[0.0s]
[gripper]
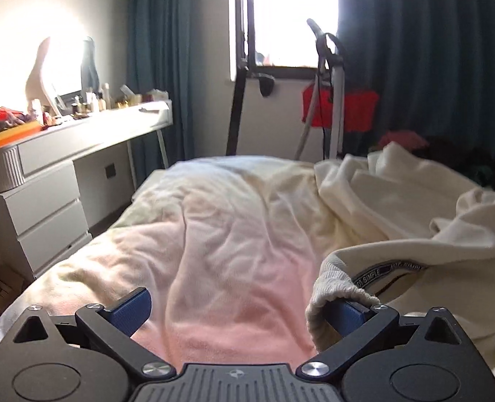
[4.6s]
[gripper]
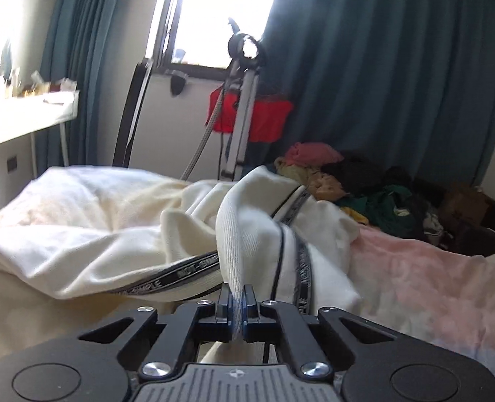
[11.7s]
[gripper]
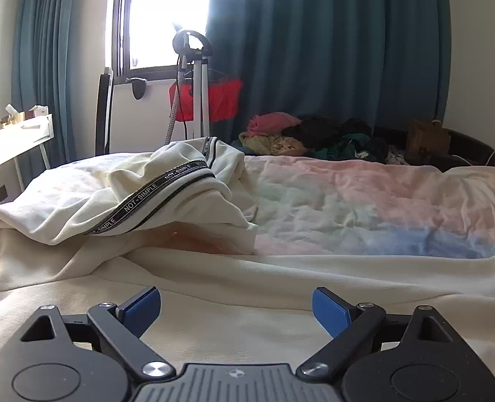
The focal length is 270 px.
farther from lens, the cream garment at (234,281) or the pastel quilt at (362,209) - the pastel quilt
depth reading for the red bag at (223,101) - 49.3 inches
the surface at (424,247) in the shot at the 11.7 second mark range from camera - 15.3 inches
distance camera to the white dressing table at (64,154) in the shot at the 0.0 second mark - 36.6 inches
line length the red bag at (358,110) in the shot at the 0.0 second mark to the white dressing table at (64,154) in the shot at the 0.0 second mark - 52.2 inches
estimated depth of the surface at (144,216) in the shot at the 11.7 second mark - 10.8 inches
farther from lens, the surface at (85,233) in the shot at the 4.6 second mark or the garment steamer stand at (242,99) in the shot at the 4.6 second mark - the garment steamer stand at (242,99) in the shot at the 4.6 second mark
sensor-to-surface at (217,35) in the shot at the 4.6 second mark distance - 59.5 inches
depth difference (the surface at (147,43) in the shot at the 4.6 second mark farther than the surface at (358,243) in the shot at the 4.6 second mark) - 38.1 inches
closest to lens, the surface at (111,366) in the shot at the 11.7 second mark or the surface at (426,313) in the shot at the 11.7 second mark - the surface at (111,366) in the shot at the 11.7 second mark
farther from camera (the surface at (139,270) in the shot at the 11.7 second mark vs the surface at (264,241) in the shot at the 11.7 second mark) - the surface at (264,241) in the shot at the 11.7 second mark
